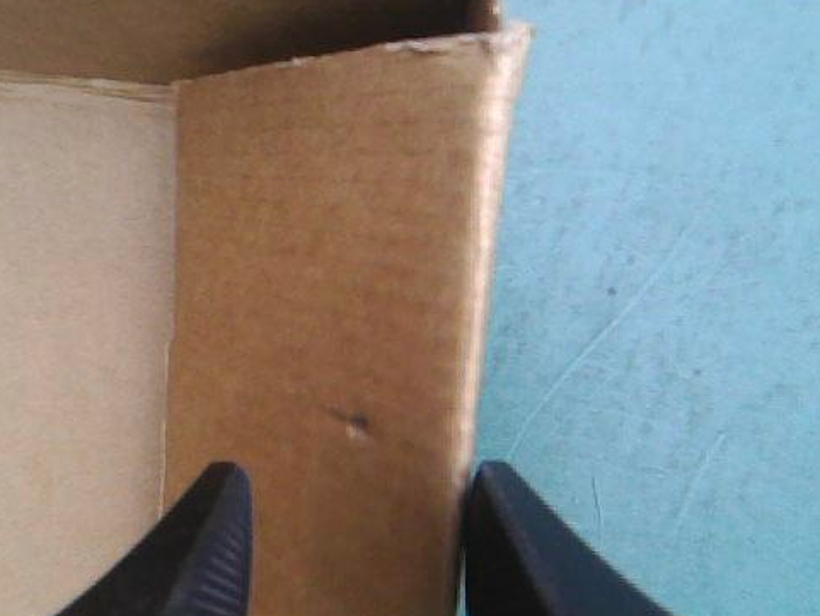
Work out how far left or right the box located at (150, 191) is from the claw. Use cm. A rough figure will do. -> The side-to-side move that centers the gripper on the box is 5 cm left.
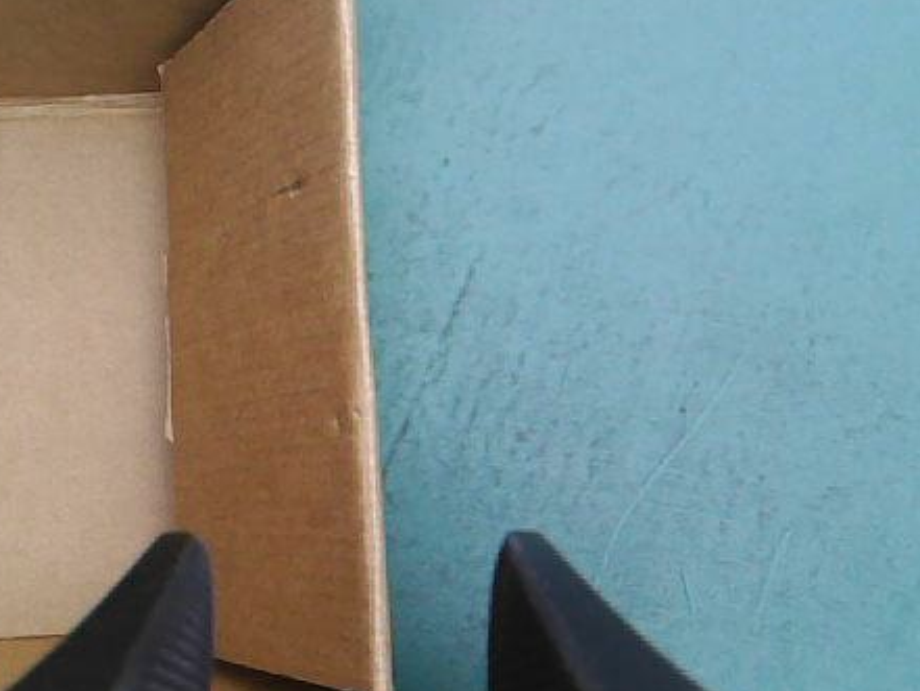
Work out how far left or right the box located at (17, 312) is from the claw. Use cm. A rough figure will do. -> The side-to-side move that centers the gripper on the box is 10 cm left.
